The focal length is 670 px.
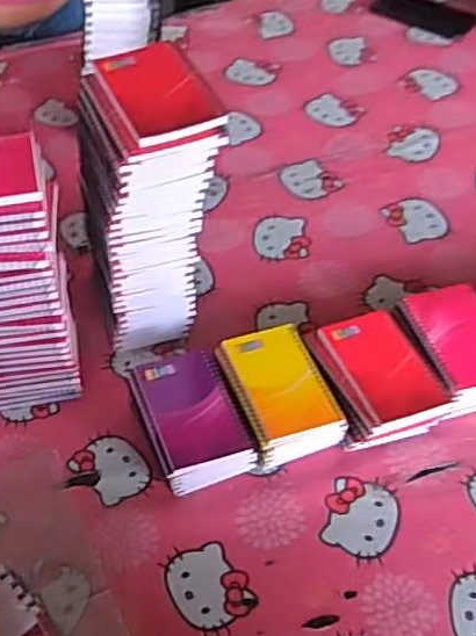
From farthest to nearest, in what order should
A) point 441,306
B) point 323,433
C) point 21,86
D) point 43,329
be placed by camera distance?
point 21,86
point 441,306
point 323,433
point 43,329

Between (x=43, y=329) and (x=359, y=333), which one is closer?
(x=43, y=329)

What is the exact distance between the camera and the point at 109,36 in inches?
35.55

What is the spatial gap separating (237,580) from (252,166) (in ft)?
2.043

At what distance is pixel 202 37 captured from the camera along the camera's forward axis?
125.4cm

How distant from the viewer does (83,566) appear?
61.2 centimetres

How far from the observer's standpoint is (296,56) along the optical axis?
123.7 centimetres

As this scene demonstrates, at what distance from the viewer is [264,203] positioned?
0.984 m

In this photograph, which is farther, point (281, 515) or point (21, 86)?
point (21, 86)

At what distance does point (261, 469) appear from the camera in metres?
0.698

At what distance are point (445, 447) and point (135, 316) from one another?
362 mm

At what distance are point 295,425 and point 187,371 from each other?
12.4 centimetres

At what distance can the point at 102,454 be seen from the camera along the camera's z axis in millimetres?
698

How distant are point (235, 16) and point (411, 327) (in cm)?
78.7

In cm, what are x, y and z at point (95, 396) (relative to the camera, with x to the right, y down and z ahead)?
(-16.4, 9.1, 74.3)

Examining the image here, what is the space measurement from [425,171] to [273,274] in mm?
315

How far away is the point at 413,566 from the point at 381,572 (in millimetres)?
31

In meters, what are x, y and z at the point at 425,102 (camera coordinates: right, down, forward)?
(0.276, -0.321, 1.163)

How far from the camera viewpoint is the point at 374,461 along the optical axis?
728 millimetres

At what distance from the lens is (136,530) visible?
64.5cm

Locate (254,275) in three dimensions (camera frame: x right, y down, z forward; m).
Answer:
(0.016, -0.049, 0.889)

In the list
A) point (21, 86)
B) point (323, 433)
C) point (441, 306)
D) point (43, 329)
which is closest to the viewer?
point (43, 329)
